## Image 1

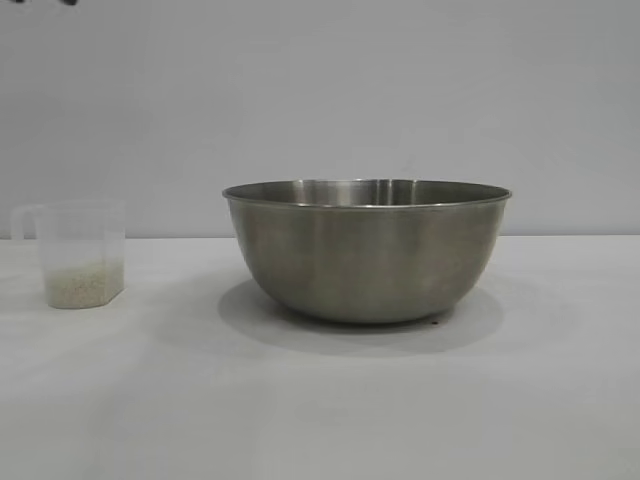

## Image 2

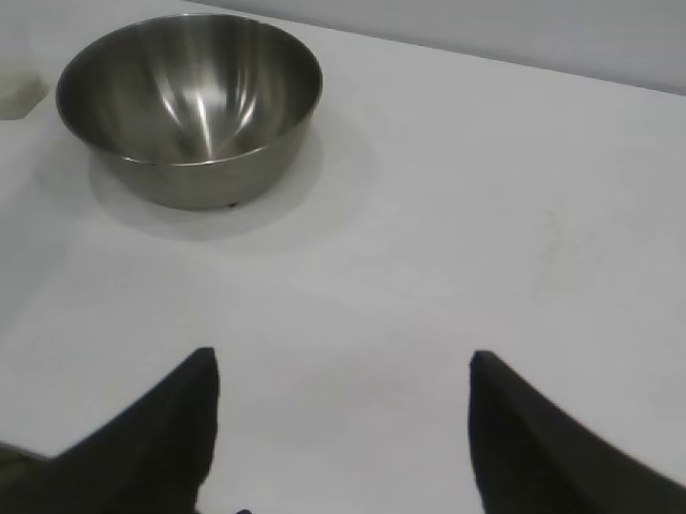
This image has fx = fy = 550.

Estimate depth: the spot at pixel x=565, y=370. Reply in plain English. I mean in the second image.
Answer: I'd estimate 38.2 centimeters.
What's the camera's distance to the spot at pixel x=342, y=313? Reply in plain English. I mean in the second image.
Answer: It's about 40.8 centimeters away.
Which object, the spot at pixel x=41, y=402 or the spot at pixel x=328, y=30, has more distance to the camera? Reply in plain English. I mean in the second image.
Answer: The spot at pixel x=328, y=30 is more distant.
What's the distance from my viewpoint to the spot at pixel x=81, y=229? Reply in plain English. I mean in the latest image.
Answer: 45.4 centimeters, roughly.
